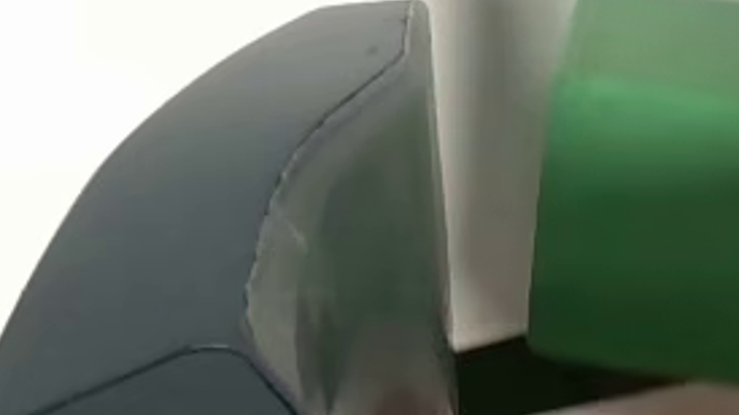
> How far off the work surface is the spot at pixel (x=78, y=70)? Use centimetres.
0 centimeters
